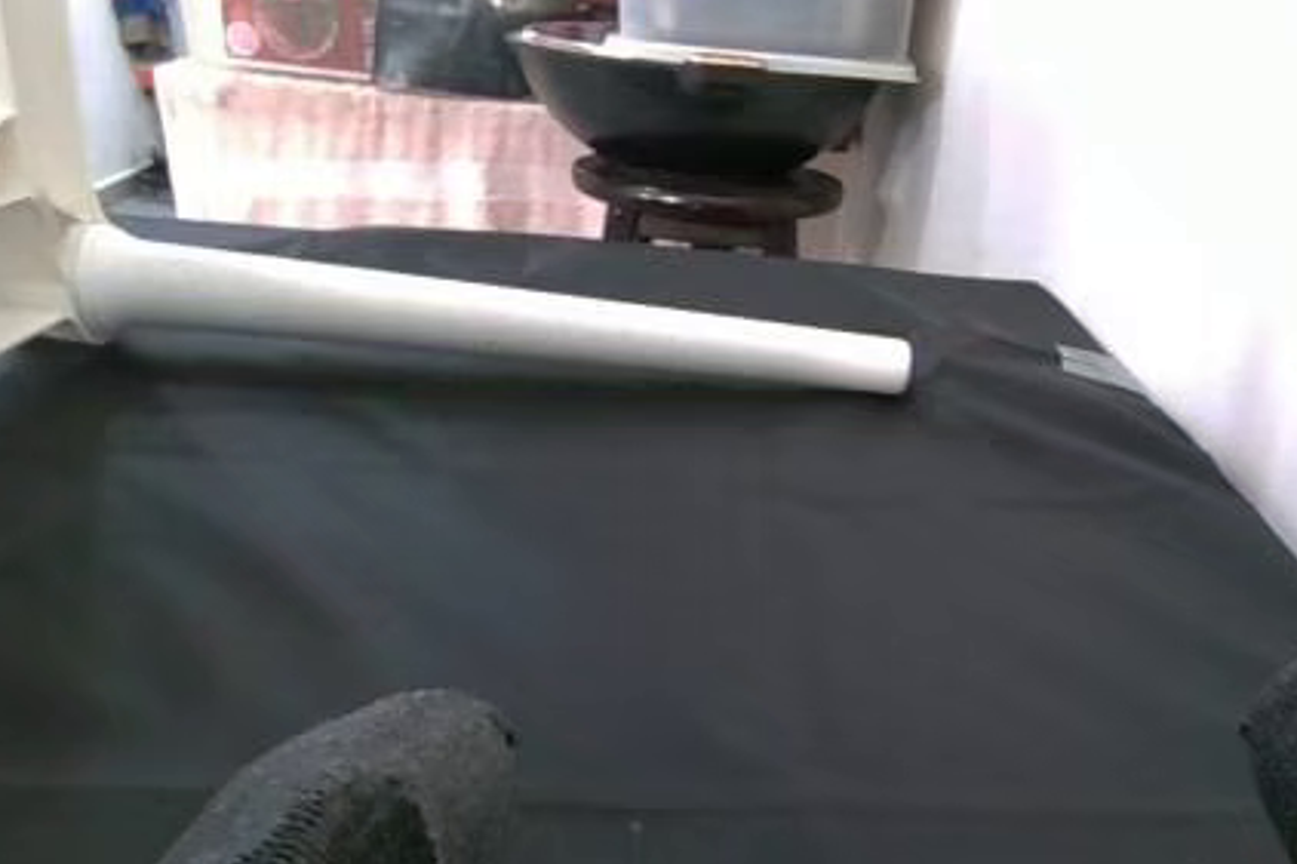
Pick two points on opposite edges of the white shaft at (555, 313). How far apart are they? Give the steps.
True span ≈ 43.9 cm
Edges: (72, 279), (900, 338)
Span in pixels = √((900 - 72)² + (338 - 279)²) = 830 px
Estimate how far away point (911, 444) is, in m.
0.61
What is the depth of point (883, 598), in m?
0.47
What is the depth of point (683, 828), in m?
0.34
